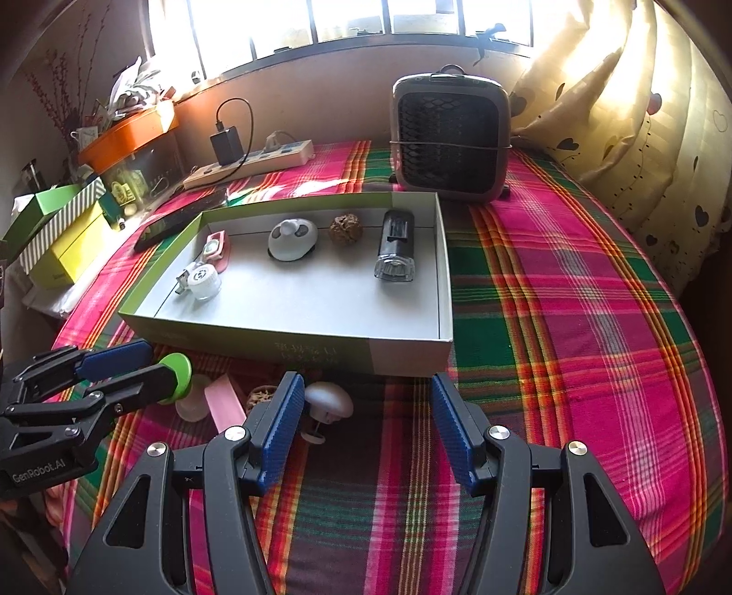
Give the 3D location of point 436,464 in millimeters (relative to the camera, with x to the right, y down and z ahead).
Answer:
(35, 75, 116)

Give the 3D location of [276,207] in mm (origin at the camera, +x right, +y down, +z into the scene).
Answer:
(-82, -93, 243)

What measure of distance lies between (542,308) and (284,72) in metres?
0.59

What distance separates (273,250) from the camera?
22.6 cm

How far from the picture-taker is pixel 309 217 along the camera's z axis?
0.24 meters

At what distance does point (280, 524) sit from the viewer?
0.10m

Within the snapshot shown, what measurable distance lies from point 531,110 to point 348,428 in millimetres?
530

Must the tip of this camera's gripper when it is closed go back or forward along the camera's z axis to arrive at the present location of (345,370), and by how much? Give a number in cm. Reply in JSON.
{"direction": "forward", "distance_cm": 2.1}

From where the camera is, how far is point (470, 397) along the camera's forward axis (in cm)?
13.6

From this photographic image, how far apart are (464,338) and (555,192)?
0.28 meters

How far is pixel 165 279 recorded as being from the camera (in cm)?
21.3

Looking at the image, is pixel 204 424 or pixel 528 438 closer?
pixel 528 438

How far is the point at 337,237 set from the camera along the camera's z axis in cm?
21.8

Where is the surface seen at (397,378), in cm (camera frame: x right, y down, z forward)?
(1.8, 3.9, 15.0)

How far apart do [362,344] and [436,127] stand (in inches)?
8.31

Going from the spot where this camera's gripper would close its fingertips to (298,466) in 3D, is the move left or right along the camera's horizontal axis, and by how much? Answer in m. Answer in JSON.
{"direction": "left", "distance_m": 0.034}

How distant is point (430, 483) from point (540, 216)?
0.896 feet

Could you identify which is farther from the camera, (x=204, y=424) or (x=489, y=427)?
(x=204, y=424)

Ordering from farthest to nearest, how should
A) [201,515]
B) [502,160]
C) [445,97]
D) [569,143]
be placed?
[569,143], [502,160], [445,97], [201,515]

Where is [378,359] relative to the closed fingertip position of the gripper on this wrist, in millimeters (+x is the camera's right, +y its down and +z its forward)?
(6, -11, 7)

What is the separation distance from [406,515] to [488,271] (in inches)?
6.80

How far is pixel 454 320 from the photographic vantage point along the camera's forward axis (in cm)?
17.2

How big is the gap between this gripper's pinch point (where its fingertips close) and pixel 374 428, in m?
0.03

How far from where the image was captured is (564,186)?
299 mm

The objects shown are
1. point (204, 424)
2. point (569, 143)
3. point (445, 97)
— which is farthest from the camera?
point (569, 143)

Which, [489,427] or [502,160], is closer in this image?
[489,427]

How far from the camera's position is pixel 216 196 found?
0.35m
